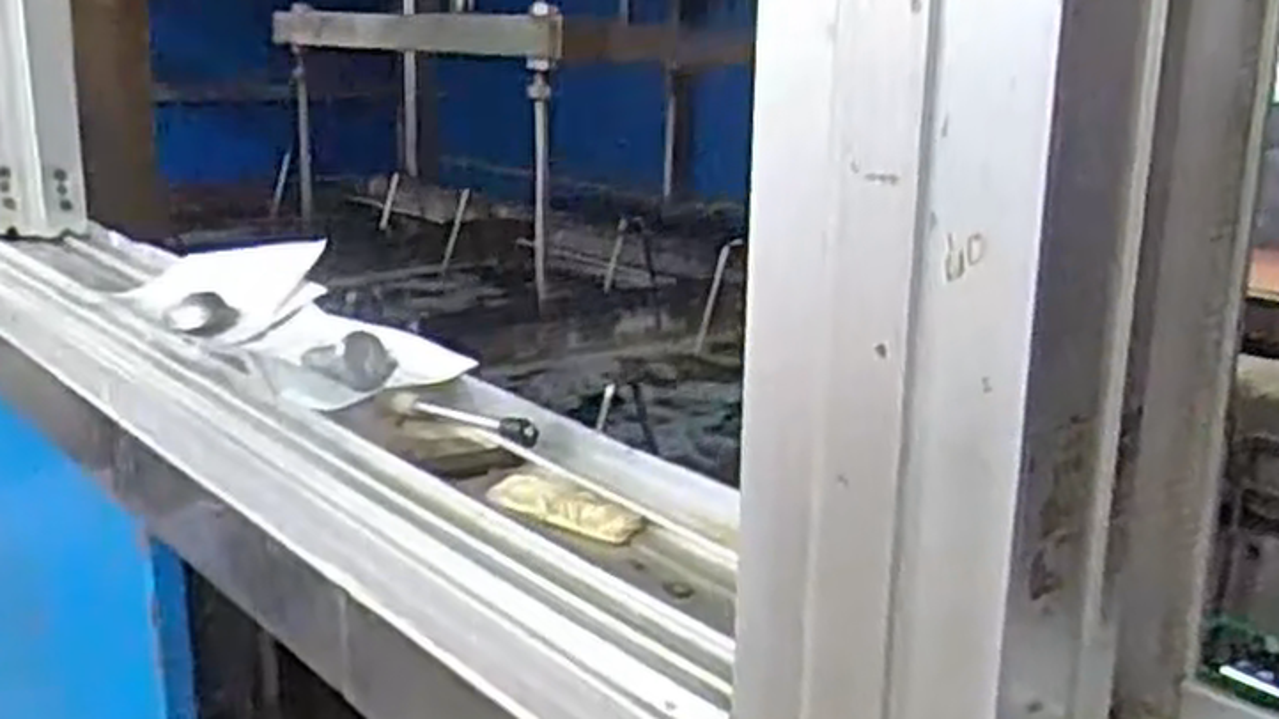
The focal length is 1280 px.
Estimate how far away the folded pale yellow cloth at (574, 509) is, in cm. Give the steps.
Edges: (497, 482), (638, 533)
True size: about 5.5 cm
Size in pixels = sqrt((638 - 497)^2 + (533 - 482)^2) = 150 px
Depth = focal length * true size / size in pixels = 1280 * 5.5 / 150 = 46.9 cm
